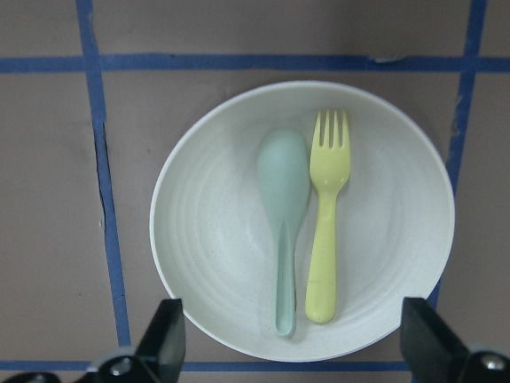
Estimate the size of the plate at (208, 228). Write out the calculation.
True size: about 19.6 cm
Edges: (150, 221), (453, 221)
Apparent size = 453 - 150 = 303 px
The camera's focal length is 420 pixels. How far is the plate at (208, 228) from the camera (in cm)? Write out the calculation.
Distance from the camera = focal length * true size / apparent size = 420 * 19.6 / 303 = 27.2 cm
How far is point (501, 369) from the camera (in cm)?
9.8
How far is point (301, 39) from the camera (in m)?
0.258
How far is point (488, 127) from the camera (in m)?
0.277
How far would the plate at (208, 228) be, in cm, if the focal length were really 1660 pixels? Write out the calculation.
Distance from the camera = focal length * true size / apparent size = 1660 * 19.6 / 303 = 107.4 cm
